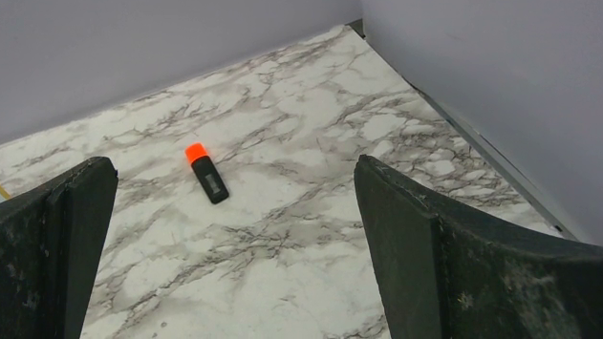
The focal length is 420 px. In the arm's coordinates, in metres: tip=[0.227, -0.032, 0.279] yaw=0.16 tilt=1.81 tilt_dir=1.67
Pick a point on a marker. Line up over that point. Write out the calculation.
Marker: pixel (202, 164)
Where the gripper would land: below the picture
Gap right in the picture ≈ -0.125 m
Gap up in the picture ≈ 0.287 m
Picture right, in the arm's axes = (cos(yaw), sin(yaw)) = (cos(0.16), sin(0.16)) = (0.987, 0.159)
Picture up, in the arm's axes = (-sin(yaw), cos(yaw)) = (-0.159, 0.987)
Move = gap right · picture right + gap up · picture up = -0.125 · (0.987, 0.159) + 0.287 · (-0.159, 0.987) = (-0.169, 0.263) m
New position = tip + move = (0.227, -0.032) + (-0.169, 0.263) = (0.058, 0.231) m
Length of the move = √((-0.169)² + 0.263²) = 0.313 m
Lined up before the move (within 0.02 m)? 0.313 ≥ 0.02, so no
